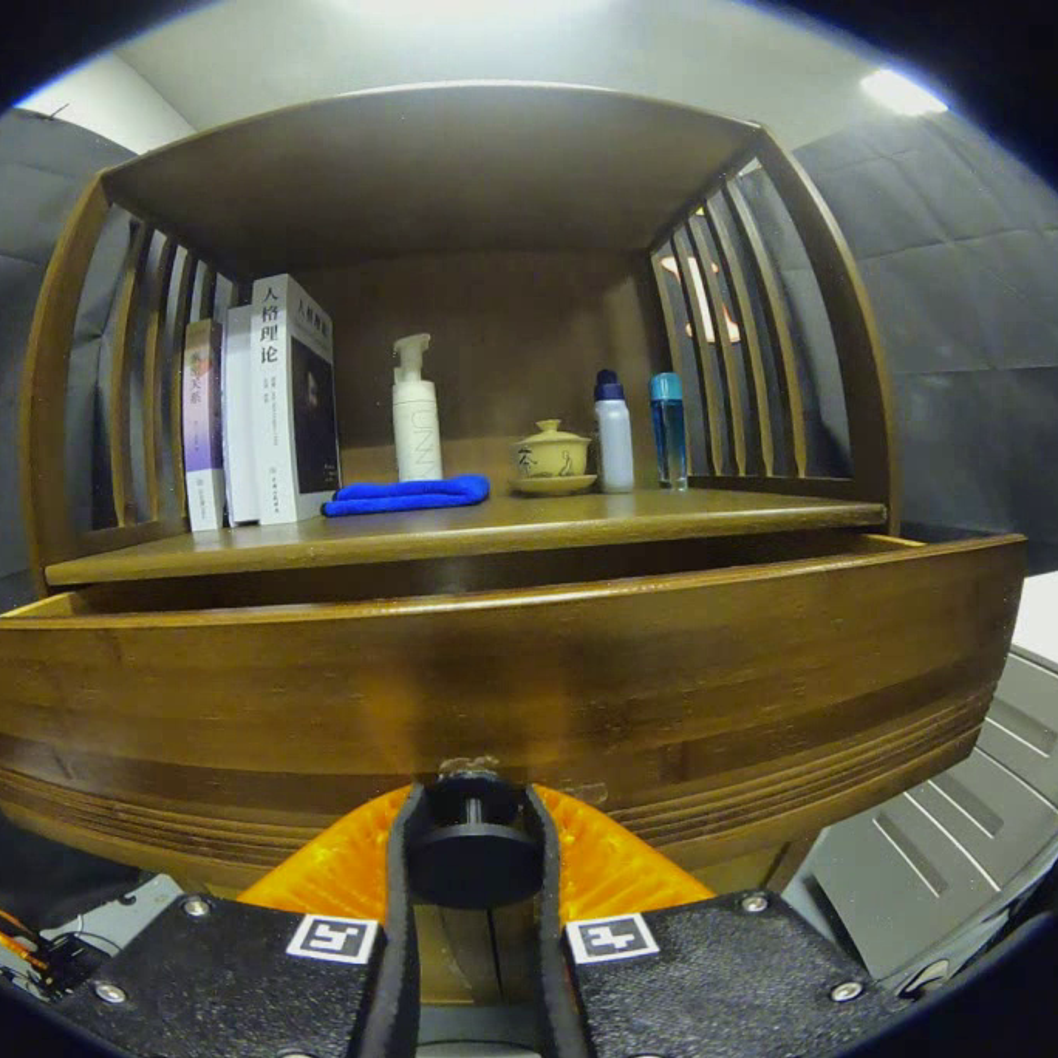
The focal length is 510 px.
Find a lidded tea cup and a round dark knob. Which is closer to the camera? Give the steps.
Lidded tea cup: pixel (552, 457), depth ≈ 44.8 cm
Round dark knob: pixel (472, 843), depth ≈ 10.7 cm
Comparison: 10.7 < 44.8
Closer: round dark knob
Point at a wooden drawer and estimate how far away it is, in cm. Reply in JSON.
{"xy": [460, 681], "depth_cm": 14.1}
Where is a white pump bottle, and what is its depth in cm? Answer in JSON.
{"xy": [415, 410], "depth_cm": 44.9}
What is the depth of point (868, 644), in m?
0.143
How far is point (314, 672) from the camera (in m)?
0.140
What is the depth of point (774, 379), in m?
0.338
